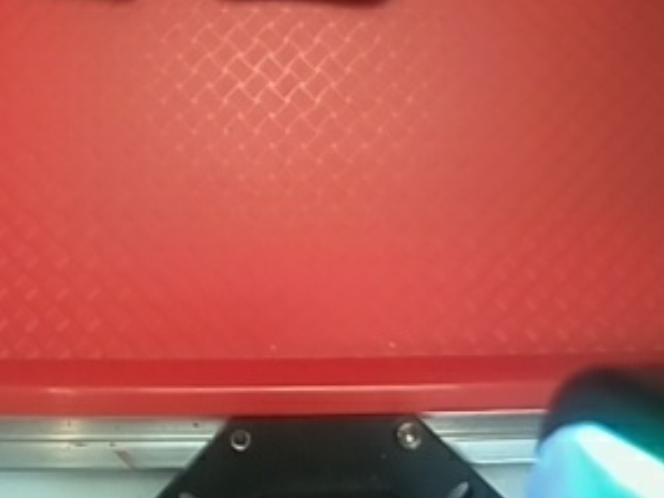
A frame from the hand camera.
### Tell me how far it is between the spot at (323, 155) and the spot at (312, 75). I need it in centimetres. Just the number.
3.0

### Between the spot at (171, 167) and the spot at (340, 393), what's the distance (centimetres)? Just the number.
10.1

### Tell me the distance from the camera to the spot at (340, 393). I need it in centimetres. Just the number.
26.8

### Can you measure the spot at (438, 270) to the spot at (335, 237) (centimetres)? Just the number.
4.0

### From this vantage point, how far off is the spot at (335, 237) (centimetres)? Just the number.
28.4

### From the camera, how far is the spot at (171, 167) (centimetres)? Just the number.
27.8

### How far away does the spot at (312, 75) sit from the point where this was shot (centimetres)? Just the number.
28.5

